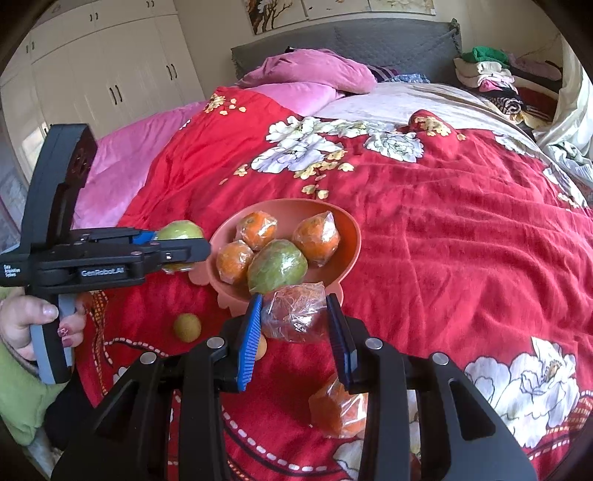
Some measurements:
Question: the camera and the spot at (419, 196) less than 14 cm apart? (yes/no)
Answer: No.

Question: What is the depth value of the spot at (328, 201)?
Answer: 0.261 m.

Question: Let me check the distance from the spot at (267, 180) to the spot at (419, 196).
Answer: 0.209 m.

